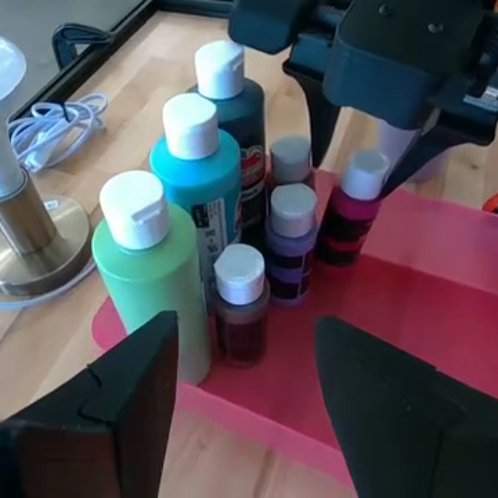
If the green bottle @ (144, 246) were pushed a little toward the right edge of the frame, would it get farther from the centre?
Answer: no
If a marble started at the green bottle @ (144, 246) and rolled straight toward the right edge of the photo, would it cross the photo's centre line?
Answer: yes
